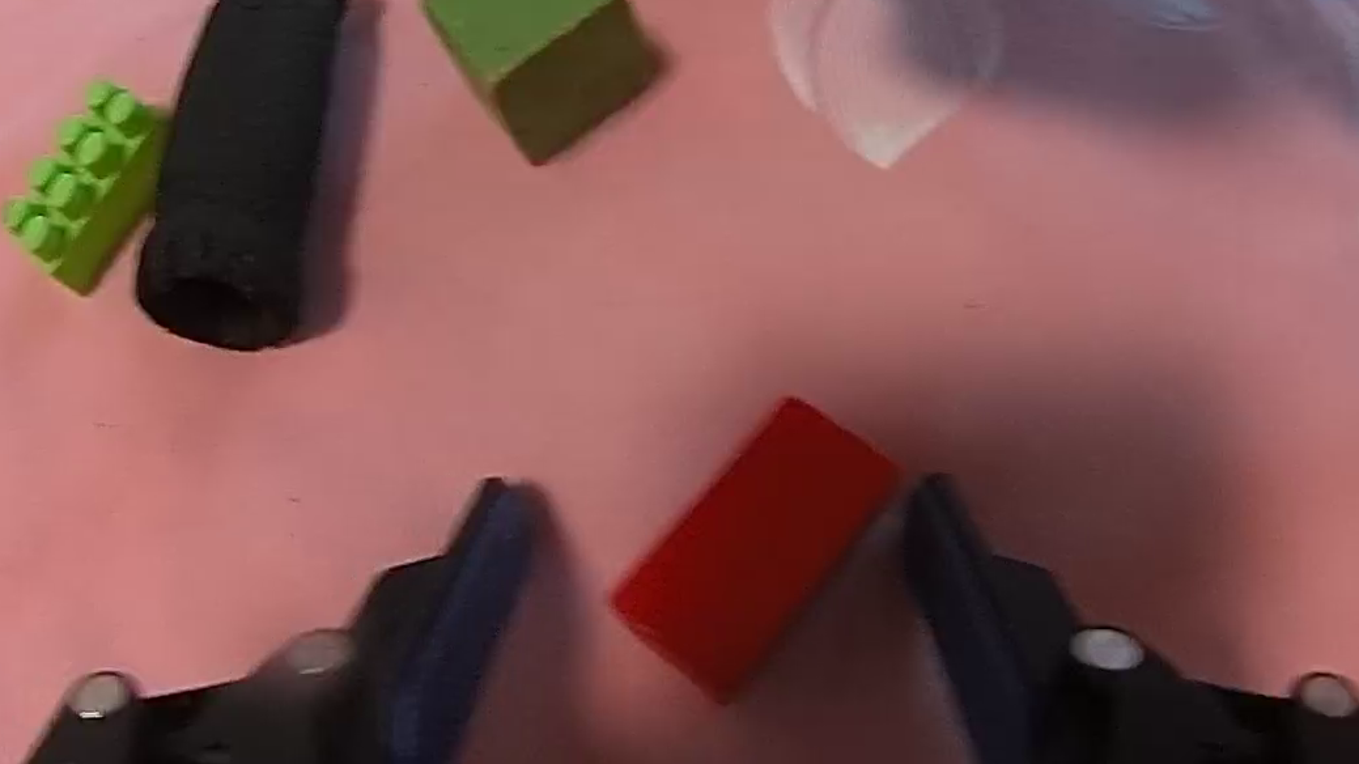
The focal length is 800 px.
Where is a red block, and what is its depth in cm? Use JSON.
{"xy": [755, 546], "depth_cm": 9.9}
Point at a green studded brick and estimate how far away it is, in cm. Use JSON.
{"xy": [81, 187], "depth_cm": 12.6}
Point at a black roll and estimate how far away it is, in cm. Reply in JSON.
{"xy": [247, 141], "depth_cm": 12.3}
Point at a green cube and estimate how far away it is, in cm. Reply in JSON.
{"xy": [540, 51], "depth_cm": 12.6}
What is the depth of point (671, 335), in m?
0.128
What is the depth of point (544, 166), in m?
0.144
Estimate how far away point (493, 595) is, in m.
0.098
